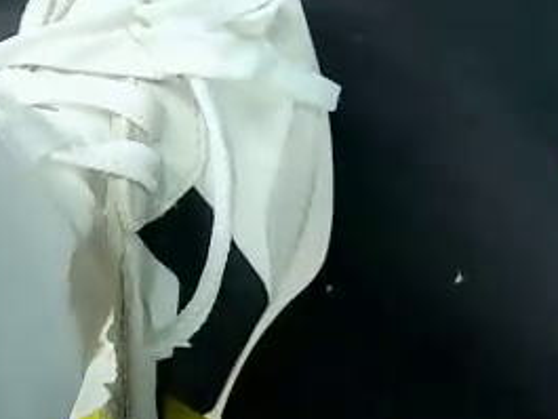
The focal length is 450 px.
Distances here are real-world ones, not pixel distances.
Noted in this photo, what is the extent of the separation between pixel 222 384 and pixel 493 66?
0.196m

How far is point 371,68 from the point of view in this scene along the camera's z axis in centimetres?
19.3

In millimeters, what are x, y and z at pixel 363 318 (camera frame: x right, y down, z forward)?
(37, 45, 185)

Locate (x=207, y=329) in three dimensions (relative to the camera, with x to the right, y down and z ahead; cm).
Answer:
(-2.9, 5.0, 18.0)

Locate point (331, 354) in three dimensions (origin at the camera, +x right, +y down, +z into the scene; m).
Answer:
(0.025, 0.060, 0.183)

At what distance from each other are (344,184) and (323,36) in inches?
2.63

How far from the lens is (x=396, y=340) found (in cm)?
18.5

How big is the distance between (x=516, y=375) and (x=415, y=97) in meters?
0.137

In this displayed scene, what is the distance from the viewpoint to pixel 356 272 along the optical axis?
0.186 metres

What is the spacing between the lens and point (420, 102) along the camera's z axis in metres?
0.192

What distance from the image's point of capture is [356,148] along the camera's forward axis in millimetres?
189

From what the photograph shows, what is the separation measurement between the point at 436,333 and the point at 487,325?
2.7cm

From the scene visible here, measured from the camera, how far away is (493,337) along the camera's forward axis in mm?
186

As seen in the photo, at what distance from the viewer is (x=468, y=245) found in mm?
188

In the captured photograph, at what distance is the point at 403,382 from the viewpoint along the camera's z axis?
0.184 m

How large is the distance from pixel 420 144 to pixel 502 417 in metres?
0.136

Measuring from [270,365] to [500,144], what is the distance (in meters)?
0.146

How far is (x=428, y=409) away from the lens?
0.601 ft
